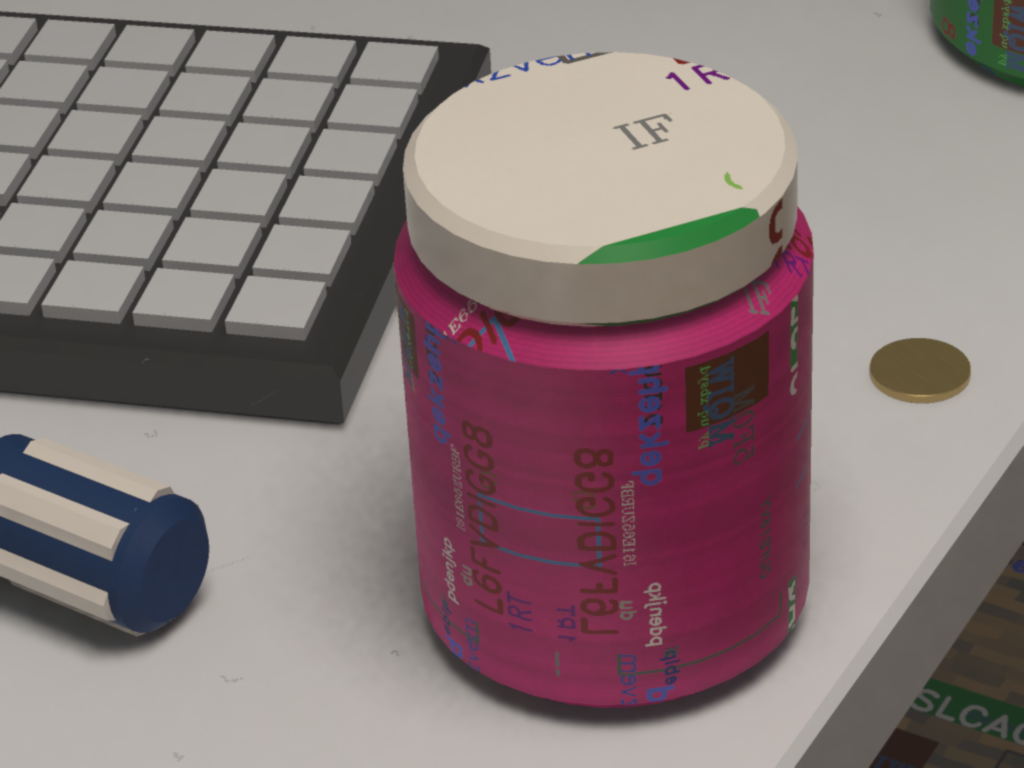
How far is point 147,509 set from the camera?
53.3 centimetres

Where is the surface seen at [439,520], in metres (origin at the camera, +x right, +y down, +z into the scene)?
(-0.012, 0.023, 0.513)

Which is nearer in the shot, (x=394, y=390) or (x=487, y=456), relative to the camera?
(x=487, y=456)

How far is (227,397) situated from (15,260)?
57 millimetres

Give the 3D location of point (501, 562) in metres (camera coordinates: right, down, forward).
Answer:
(-0.002, 0.030, 0.505)

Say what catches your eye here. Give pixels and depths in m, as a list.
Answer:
- coin (920, 370): 0.597 m

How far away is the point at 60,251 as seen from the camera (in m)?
0.619

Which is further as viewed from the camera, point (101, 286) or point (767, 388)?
point (101, 286)

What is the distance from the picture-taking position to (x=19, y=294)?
60.6cm

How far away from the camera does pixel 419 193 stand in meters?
0.484

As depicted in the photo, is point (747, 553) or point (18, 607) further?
point (18, 607)

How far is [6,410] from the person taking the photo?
60.4 cm

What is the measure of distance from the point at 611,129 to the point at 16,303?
0.160m

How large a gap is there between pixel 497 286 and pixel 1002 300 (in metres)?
0.176

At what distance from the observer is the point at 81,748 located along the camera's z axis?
0.522 meters

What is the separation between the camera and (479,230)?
473 millimetres

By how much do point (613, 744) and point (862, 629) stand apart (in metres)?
0.053

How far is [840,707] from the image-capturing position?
52.6 centimetres
